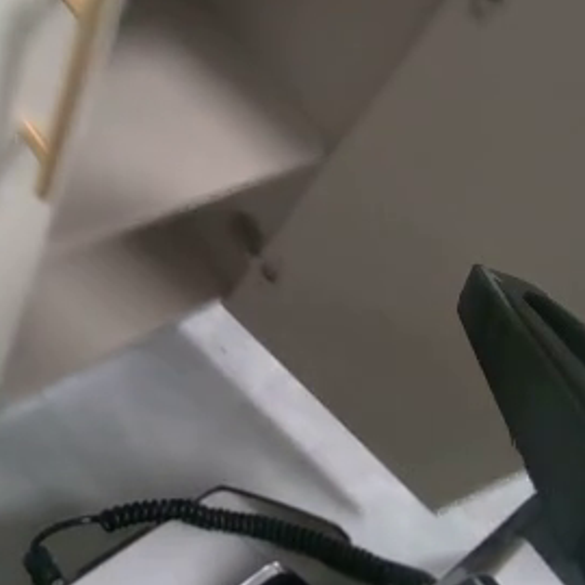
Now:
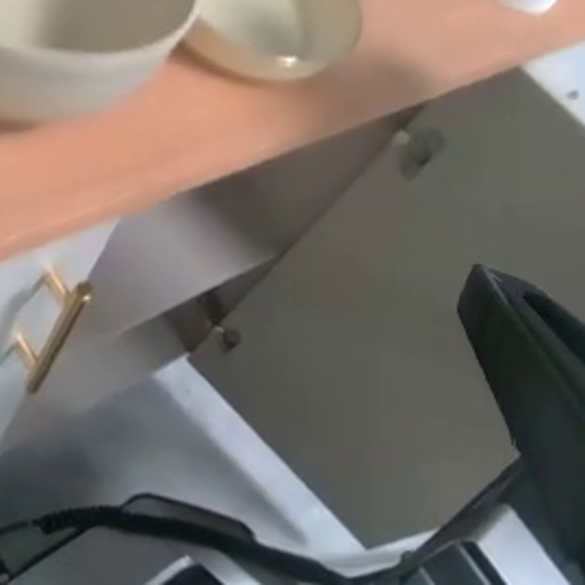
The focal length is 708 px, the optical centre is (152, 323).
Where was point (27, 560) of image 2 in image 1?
[85, 562]
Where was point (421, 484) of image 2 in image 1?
hidden
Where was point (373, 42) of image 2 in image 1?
out of view
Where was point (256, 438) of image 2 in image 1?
[342, 441]
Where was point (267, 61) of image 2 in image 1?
out of view
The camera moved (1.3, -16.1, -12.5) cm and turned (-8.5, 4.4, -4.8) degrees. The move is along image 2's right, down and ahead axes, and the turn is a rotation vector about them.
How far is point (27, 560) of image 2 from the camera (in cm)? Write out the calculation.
Same point in image 1: (85, 562)
Lens distortion: small
Corrected for the turn = (85, 562) rotated by (8.5, -4.4, 4.8) degrees = (18, 443)
Disparity in y = 443 - 560 = -117 px
Pixels from centre = 443 - 323 = 120 px
Depth = (focal length · move down - pixels from centre · move ahead) / disparity = (708 · (-16.1) - 120 · (-12.5)) / (-117) = (-11398.8 - (-1500)) / (-117) = -9898.8 / (-117) = 84.6 cm
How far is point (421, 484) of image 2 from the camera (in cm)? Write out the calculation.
Same point in image 1: hidden, so can't triangulate
Estimated depth ≈ 87.7 cm
